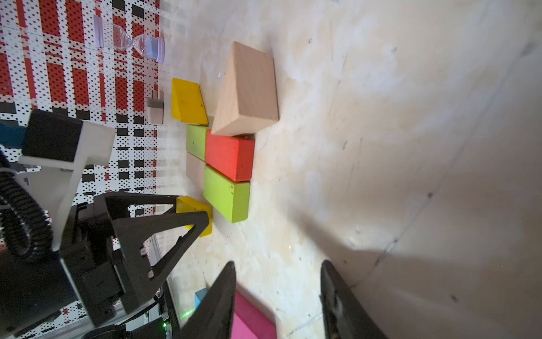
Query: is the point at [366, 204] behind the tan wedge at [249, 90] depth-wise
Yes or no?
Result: No
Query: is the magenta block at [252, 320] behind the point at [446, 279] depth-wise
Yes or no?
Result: Yes
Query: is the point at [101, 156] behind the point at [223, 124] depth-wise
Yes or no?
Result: Yes
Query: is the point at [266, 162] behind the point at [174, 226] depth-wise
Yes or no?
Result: No
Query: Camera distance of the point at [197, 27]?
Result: About 23.0 cm
